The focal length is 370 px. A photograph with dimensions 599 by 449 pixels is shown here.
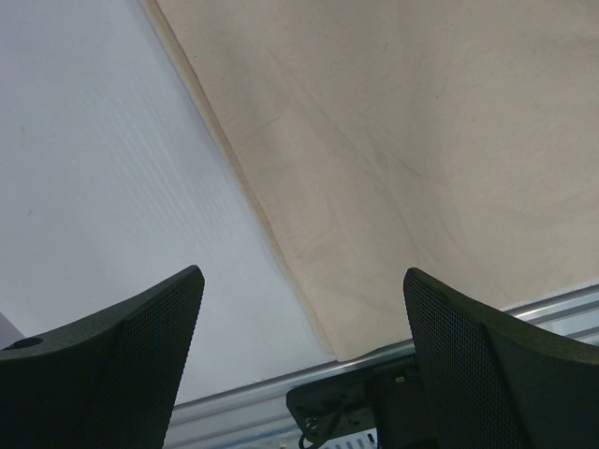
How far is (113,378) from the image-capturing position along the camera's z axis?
81 millimetres

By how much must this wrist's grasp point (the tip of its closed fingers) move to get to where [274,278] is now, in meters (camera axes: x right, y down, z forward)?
(-0.021, 0.016, 0.112)

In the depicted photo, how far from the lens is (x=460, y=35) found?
19.2 centimetres

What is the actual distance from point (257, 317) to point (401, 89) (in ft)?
0.612

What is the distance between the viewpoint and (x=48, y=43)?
0.185 meters

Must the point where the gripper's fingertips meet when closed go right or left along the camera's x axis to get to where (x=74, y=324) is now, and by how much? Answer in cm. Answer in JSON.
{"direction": "left", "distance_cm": 5.7}

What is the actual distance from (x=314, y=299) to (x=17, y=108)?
0.713ft

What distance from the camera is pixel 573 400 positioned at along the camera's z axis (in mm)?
56

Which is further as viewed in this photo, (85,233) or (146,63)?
(85,233)

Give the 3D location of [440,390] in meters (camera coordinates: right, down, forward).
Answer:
(0.041, 0.050, 0.111)

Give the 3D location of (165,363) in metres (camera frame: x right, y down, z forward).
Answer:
(-0.043, 0.041, 0.110)

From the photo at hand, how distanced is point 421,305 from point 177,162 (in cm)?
16.2

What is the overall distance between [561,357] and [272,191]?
185mm

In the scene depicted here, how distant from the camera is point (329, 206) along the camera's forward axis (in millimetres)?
236

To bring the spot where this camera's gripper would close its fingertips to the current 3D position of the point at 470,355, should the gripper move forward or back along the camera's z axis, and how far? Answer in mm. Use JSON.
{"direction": "back", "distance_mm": 58}

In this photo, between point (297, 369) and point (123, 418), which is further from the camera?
point (297, 369)

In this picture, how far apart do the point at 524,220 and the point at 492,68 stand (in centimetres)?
10.6

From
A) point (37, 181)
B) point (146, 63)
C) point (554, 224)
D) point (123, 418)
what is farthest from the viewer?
point (554, 224)

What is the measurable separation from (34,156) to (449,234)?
26.5cm

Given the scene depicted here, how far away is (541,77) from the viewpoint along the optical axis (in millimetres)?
204

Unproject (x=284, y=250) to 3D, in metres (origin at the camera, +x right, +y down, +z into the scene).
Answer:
(-0.015, 0.016, 0.250)

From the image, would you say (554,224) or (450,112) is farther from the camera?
(554,224)

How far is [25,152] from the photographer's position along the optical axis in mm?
211

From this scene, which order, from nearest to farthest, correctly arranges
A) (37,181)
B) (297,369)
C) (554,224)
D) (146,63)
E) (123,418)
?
(123,418), (146,63), (37,181), (554,224), (297,369)

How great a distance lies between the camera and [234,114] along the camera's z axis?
0.206 meters

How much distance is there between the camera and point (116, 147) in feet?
0.695

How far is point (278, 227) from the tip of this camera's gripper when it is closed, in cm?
9.6
